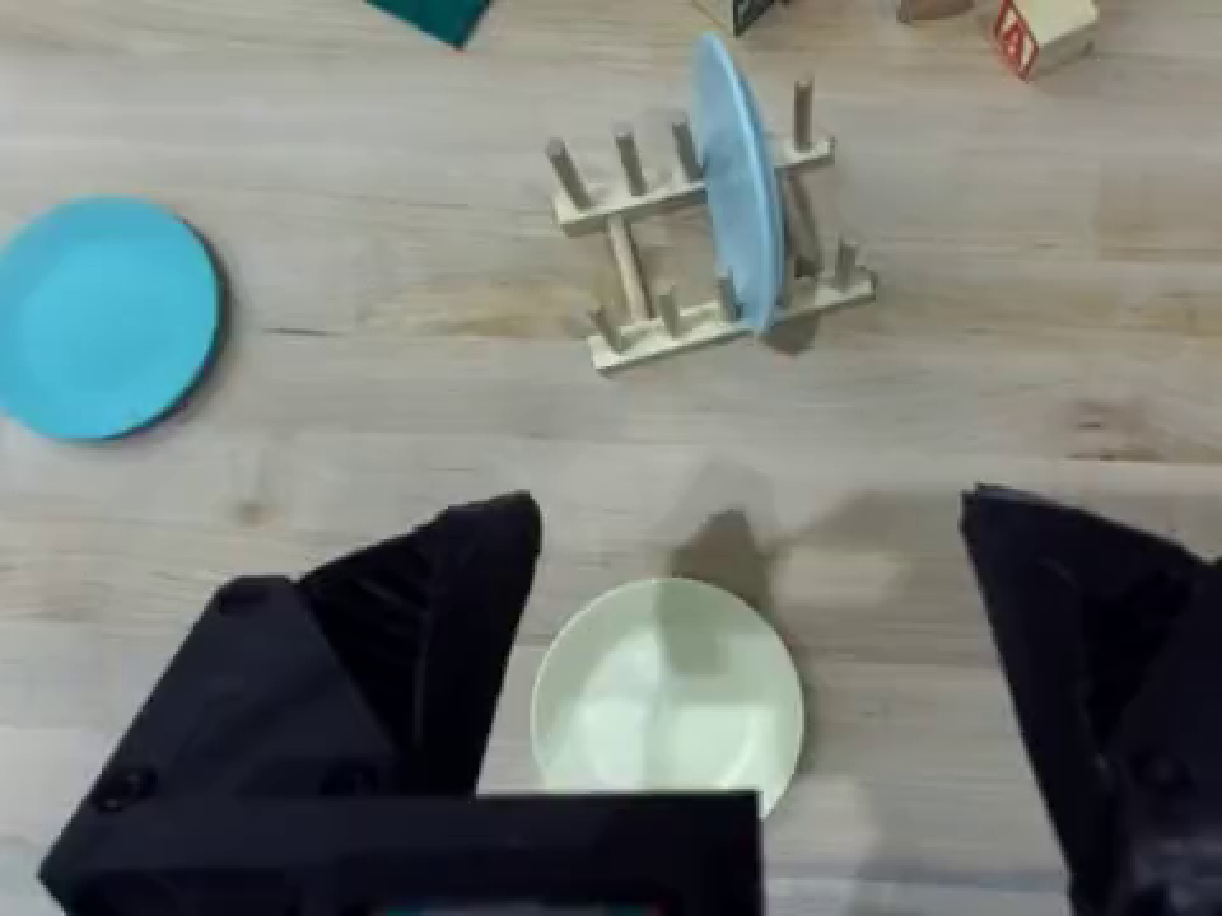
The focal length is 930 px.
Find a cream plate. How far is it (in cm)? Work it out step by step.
Location: (670, 693)
Edges: (535, 674), (803, 707)
Size in the image = √((803 - 535)² + (707 - 674)²) = 270 px
True size ≈ 11.4 cm
Distance from the camera = focal length · true size / size in the image = 930 · 11.4 / 270 = 39.3 cm
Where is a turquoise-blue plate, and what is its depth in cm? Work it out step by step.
Location: (95, 321)
Edges: (100, 199), (100, 441)
Size in the image = 441 - 199 = 242 px
True size ≈ 11.5 cm
Distance from the camera = focal length · true size / size in the image = 930 · 11.5 / 242 = 44.2 cm
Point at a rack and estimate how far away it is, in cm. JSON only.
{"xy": [681, 242], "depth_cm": 42.6}
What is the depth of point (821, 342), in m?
0.42
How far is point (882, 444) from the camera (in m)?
0.41
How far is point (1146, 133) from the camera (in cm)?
42.6
